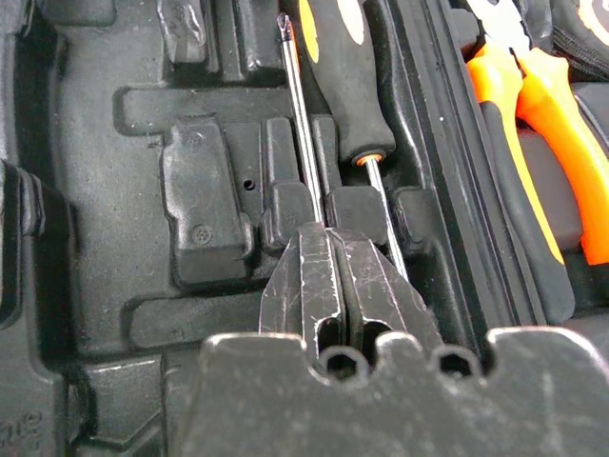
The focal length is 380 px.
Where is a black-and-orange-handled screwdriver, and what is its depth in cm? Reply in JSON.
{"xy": [335, 26], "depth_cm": 13.2}
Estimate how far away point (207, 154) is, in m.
0.112
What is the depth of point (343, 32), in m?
0.131
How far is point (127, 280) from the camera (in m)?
0.112
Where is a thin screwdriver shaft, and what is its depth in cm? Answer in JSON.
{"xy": [288, 47], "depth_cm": 13.5}
